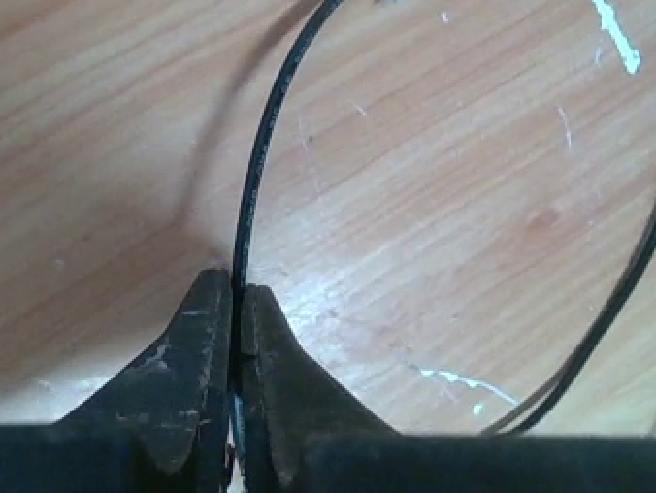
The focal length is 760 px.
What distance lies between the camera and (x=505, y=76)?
0.171 meters

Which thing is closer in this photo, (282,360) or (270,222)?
(282,360)

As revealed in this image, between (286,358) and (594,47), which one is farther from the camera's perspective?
(594,47)

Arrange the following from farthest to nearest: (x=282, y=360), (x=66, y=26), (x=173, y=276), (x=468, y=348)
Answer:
(x=468, y=348)
(x=173, y=276)
(x=66, y=26)
(x=282, y=360)

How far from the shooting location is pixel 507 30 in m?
0.168

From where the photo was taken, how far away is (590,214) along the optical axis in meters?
0.195

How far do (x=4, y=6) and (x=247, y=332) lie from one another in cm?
6.7

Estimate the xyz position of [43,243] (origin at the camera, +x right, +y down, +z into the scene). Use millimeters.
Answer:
(-52, 0, 133)

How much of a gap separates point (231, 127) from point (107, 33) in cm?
2.9

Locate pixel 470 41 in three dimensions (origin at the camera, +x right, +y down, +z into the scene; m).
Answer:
(0.030, -0.044, 0.165)

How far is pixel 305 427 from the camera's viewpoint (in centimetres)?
7.9

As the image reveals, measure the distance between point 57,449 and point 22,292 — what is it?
110 millimetres

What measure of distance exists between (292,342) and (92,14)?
6.7 centimetres

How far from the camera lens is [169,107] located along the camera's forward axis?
0.449ft

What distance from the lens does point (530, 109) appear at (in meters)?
0.177

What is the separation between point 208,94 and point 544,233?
9.3 centimetres

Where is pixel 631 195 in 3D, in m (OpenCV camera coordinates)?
(0.076, -0.013, 0.200)

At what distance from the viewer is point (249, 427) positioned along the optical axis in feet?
0.265

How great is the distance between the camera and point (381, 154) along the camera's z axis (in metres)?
0.161

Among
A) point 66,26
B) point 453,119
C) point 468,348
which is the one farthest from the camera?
point 468,348

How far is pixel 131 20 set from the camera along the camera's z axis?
5.09 inches

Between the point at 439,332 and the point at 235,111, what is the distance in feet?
0.243

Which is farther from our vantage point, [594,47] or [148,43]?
[594,47]
